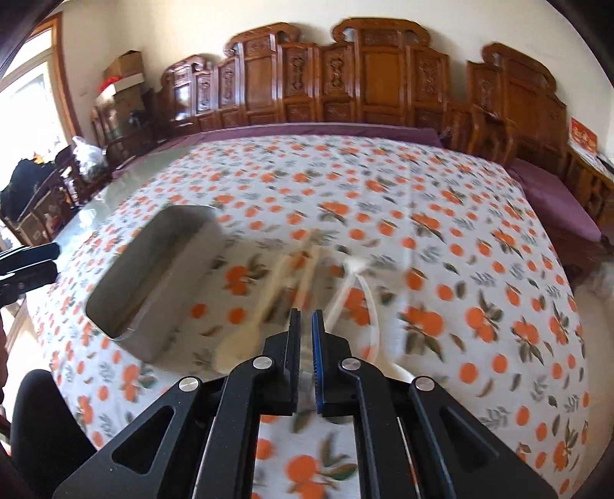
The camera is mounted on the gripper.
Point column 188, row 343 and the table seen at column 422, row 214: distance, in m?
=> 0.357 m
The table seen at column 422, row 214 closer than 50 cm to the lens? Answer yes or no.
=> yes
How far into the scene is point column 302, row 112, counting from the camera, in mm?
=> 1150 mm
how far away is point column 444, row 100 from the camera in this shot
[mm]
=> 835 mm
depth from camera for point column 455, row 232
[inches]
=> 11.4 in
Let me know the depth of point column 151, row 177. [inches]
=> 23.4 in
